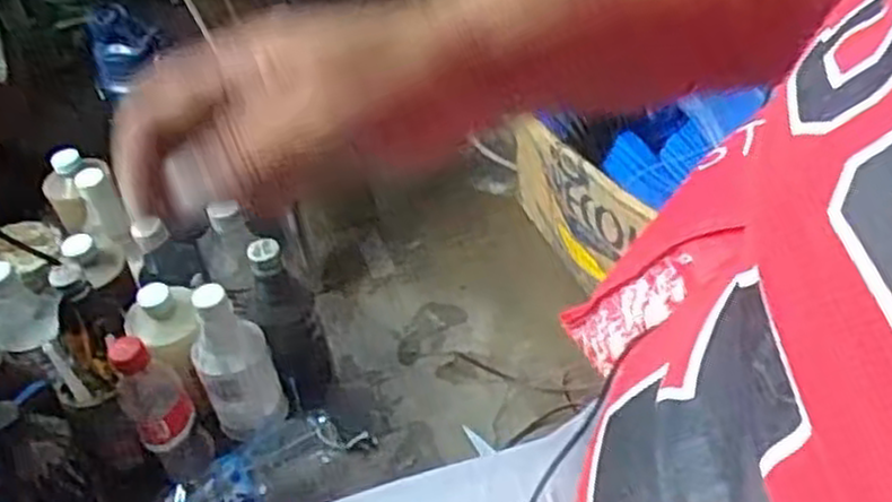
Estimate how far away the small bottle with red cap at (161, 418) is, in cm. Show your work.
Edges: (118, 337), (199, 479)
Physical size ≈ 14.4 cm
Size in pixels = sqrt((199 - 118)^2 + (479 - 337)^2) = 163 px
Focal length ≈ 870 px
Depth = focal length * physical size / size in pixels = 870 * 14.4 / 163 = 76.9 cm
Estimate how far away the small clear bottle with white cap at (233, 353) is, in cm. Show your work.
Edges: (202, 285), (263, 429)
Physical size ≈ 14.4 cm
Size in pixels = sqrt((263 - 202)^2 + (429 - 285)^2) = 156 px
Depth = focal length * physical size / size in pixels = 870 * 14.4 / 156 = 80.3 cm
